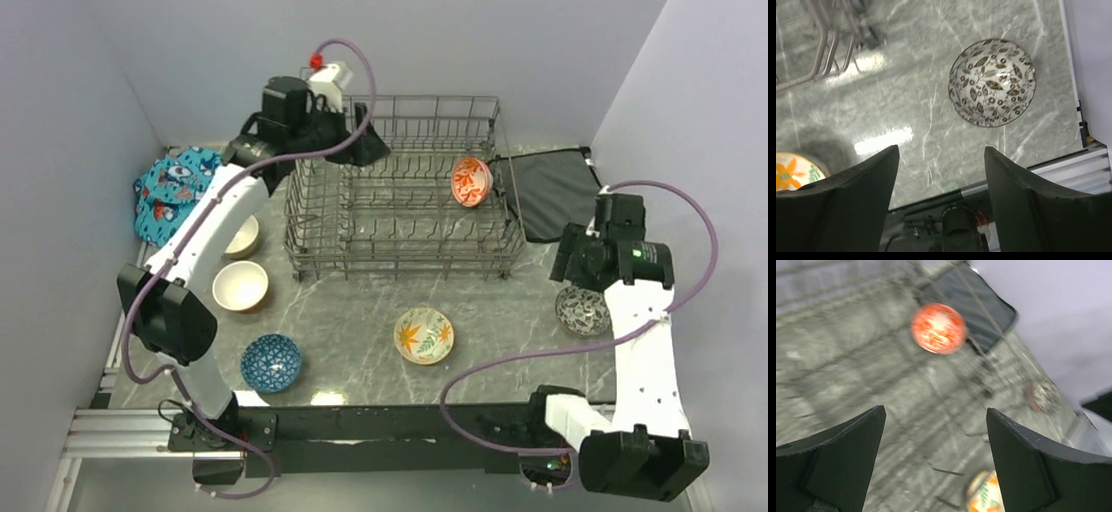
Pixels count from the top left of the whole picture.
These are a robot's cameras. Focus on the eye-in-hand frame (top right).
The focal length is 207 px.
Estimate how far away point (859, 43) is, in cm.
30.9
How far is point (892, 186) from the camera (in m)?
0.13
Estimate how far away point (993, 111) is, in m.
0.32
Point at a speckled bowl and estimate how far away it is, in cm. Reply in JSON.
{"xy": [992, 82], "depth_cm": 32.1}
